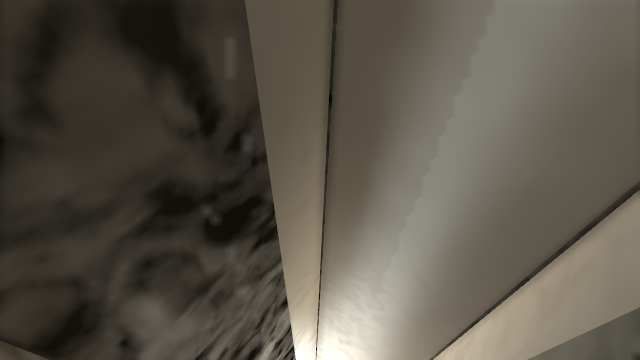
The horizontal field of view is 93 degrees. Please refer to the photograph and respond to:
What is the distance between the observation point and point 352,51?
13.0cm

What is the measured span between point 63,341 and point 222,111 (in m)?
0.083

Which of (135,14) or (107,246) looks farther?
(107,246)

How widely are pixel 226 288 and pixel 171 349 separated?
34mm

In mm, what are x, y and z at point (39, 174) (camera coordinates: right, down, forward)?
(-60, -1, 66)

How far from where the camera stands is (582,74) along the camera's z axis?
0.291 feet

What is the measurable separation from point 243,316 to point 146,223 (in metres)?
0.121

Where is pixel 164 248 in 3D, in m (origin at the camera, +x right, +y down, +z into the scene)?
(-0.054, 0.024, 0.107)

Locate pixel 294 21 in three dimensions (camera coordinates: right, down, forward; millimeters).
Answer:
(-9, -56, 108)

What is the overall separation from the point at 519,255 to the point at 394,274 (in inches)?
3.58

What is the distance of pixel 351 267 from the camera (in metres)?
0.250

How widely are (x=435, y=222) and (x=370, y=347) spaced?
0.240 meters

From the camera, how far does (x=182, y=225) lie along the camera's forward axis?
10.9 centimetres

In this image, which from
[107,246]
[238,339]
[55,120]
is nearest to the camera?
[55,120]

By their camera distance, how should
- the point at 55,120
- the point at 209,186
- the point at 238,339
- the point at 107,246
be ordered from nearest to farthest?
1. the point at 55,120
2. the point at 107,246
3. the point at 209,186
4. the point at 238,339

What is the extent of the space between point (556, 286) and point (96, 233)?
0.156m

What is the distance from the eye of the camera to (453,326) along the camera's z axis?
0.690 feet

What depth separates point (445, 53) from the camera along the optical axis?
0.354ft

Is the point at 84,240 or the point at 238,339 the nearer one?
the point at 84,240

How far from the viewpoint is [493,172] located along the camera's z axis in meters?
0.124

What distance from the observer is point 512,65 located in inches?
3.85

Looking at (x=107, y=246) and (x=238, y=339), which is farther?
(x=238, y=339)

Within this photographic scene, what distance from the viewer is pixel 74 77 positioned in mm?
63
